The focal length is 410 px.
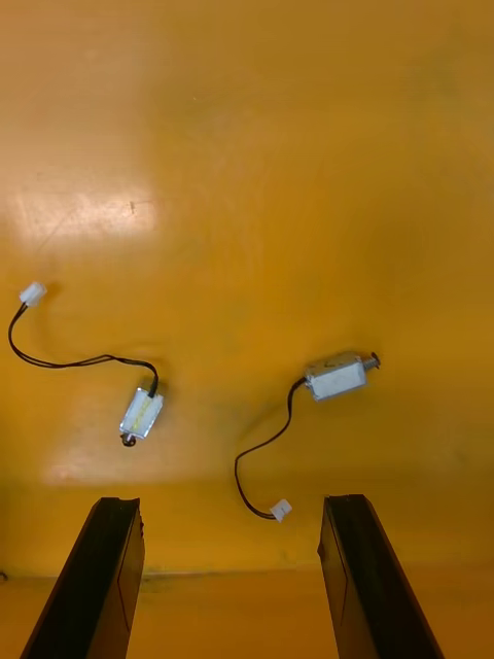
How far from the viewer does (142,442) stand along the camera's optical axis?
0.17 metres

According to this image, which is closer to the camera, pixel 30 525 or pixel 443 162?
pixel 443 162

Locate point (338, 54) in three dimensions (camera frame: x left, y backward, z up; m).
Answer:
(-0.032, -0.128, 0.085)

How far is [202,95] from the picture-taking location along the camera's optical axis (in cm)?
13.2

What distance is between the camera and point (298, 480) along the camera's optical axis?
173mm

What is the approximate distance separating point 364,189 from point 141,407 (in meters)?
0.11

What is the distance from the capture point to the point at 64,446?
0.558ft

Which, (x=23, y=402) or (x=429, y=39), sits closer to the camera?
(x=429, y=39)

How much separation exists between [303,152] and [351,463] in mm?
125

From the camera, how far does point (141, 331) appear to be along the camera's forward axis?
0.15 metres

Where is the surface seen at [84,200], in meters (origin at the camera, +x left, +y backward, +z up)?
(0.053, -0.141, 0.042)

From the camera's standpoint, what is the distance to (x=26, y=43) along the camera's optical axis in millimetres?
128

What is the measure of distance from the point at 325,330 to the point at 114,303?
0.263ft

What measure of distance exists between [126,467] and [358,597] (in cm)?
12.3

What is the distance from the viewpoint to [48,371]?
0.16m

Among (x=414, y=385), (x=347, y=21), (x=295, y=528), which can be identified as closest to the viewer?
(x=347, y=21)

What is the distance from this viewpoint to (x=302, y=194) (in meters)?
0.14

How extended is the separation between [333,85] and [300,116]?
0.046ft

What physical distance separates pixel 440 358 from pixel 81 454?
0.15 metres

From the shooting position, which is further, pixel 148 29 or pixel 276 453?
pixel 276 453

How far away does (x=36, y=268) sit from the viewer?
5.83 inches

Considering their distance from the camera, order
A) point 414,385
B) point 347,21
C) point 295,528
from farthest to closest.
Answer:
point 295,528
point 414,385
point 347,21

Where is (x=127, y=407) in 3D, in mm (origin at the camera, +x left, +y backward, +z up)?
(45, -164, -36)
